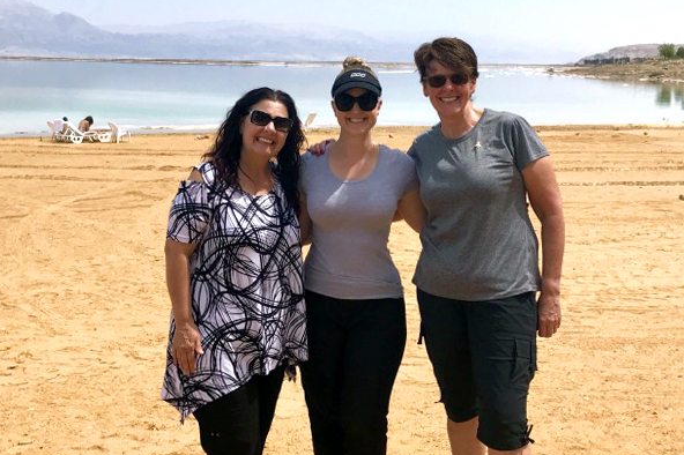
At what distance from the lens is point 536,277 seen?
10.7ft

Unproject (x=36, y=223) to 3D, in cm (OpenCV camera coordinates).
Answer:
(-384, -5, 1088)

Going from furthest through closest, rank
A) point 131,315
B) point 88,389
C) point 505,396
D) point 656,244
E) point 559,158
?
point 559,158
point 656,244
point 131,315
point 88,389
point 505,396

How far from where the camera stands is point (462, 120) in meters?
3.28

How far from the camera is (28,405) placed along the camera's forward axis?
17.4ft

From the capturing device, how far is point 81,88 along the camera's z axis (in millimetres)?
58449

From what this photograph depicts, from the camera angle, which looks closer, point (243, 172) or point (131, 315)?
point (243, 172)

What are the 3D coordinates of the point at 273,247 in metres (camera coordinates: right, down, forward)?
(-0.26, 0.08, 3.24)

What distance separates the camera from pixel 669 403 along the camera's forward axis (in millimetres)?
5297

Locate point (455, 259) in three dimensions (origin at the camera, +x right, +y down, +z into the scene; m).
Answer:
(0.42, 0.12, 3.20)

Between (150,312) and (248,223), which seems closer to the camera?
(248,223)

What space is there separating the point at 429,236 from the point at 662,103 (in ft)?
150

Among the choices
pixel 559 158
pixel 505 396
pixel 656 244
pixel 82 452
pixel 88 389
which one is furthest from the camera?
pixel 559 158

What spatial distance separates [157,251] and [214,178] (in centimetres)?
644

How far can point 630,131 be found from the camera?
1032 inches

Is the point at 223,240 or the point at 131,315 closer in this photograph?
the point at 223,240

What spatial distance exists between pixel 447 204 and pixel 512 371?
2.14ft

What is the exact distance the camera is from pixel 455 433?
3612 mm

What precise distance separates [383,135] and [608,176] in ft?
28.1

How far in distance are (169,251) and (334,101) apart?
0.86 m

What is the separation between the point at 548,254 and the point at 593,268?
577 centimetres

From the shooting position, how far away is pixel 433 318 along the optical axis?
333 centimetres

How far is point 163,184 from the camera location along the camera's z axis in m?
14.3
